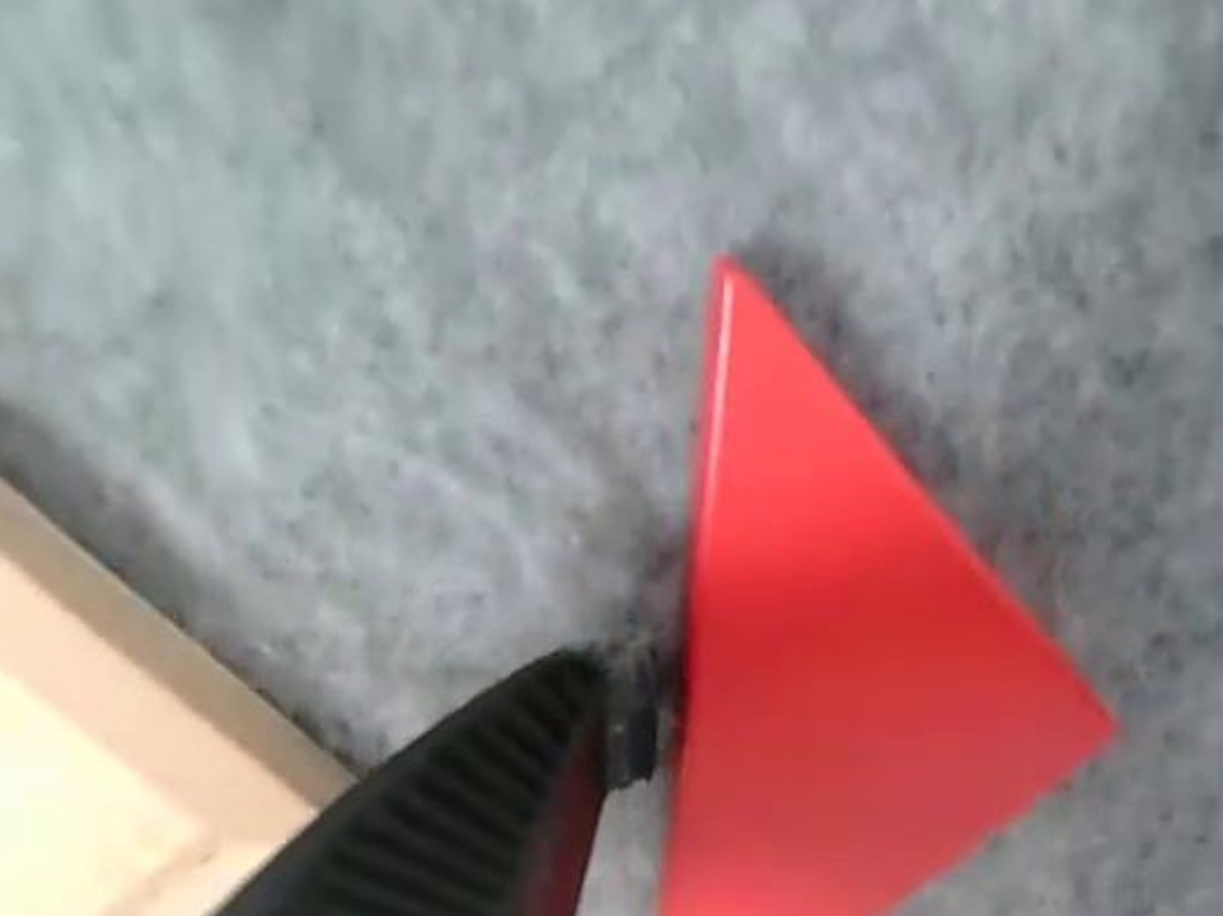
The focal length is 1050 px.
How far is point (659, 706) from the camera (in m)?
0.118
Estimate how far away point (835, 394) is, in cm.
10.2
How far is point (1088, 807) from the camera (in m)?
0.132
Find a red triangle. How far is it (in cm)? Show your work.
Position in the image: (882, 713)
Endpoints: (688, 646), (1080, 679)
Apparent size = sqrt((1080 - 688)^2 + (679 - 646)^2) = 393 px
True size ≈ 4.3 cm
Distance from the camera = focal length * true size / apparent size = 1050 * 4.3 / 393 = 11.5 cm
